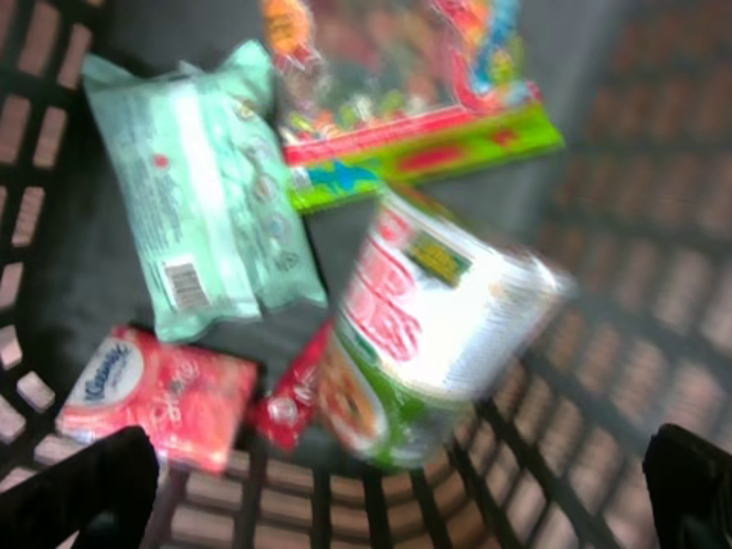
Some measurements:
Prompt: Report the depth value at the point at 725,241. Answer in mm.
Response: approximately 155 mm

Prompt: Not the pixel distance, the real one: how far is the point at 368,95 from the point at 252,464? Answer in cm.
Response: approximately 19.4 cm

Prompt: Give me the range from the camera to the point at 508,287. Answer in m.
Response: approximately 0.177 m

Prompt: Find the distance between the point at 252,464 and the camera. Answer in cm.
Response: approximately 26.3 cm

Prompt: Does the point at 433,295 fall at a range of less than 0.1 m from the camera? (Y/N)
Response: N

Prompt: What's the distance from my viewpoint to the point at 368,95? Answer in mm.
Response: approximately 228 mm

